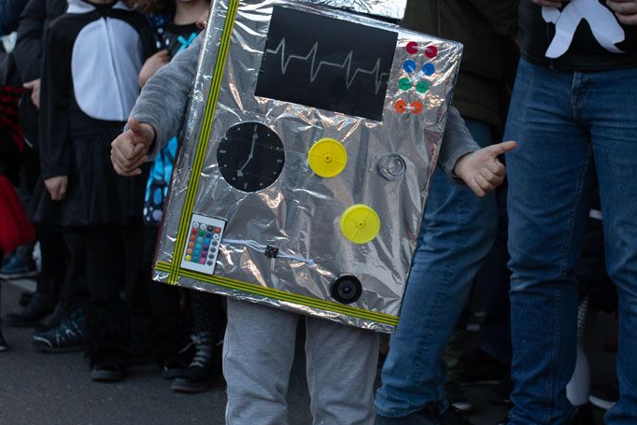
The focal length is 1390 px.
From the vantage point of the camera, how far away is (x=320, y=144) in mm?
3252

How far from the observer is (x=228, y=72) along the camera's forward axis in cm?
324

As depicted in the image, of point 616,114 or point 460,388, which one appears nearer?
point 616,114

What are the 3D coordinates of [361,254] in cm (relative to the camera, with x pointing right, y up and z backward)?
(10, -10, -326)

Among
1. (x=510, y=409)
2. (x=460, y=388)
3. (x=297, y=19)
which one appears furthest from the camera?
(x=460, y=388)

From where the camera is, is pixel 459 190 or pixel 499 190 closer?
pixel 459 190

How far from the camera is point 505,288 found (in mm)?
5273

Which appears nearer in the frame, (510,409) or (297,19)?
(297,19)

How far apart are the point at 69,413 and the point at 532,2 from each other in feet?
7.54

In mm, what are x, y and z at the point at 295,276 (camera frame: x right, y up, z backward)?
(-52, -149, -3247)

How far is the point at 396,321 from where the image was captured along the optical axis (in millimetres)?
3259

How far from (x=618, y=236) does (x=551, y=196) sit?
0.79 ft

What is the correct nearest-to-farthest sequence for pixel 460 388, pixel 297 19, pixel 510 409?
1. pixel 297 19
2. pixel 510 409
3. pixel 460 388

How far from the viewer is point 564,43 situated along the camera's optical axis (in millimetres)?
3637

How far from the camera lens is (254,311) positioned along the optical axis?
3333 millimetres

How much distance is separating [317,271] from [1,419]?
2.06m

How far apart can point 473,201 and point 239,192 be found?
120 cm

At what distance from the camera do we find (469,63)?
4.37 meters

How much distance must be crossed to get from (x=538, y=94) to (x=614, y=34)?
0.34m

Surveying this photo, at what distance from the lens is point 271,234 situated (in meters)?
3.26

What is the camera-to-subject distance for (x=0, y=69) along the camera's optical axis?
25.2ft

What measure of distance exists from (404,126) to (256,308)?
56 cm

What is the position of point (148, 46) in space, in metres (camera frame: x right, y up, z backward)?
(-0.70, 0.68, -5.72)
